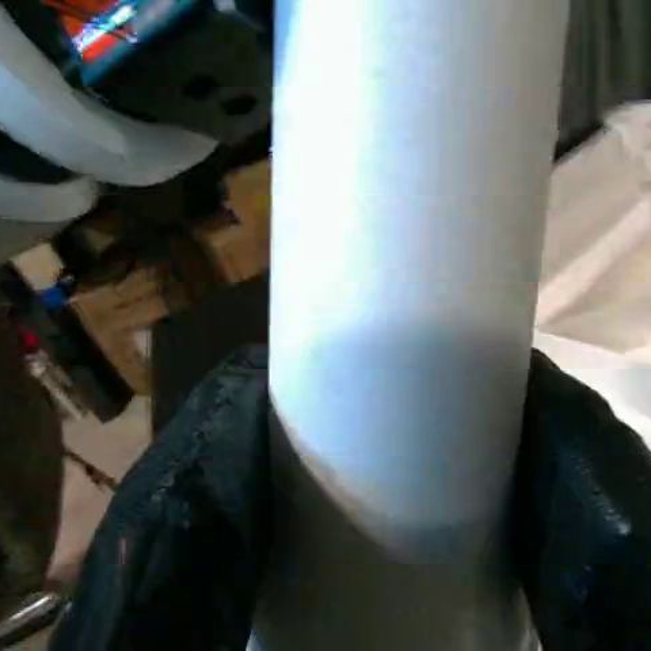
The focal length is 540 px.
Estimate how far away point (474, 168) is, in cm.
6.8
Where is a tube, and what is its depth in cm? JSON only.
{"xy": [417, 107], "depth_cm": 6.6}
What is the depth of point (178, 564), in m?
0.06
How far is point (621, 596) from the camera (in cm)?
6.2
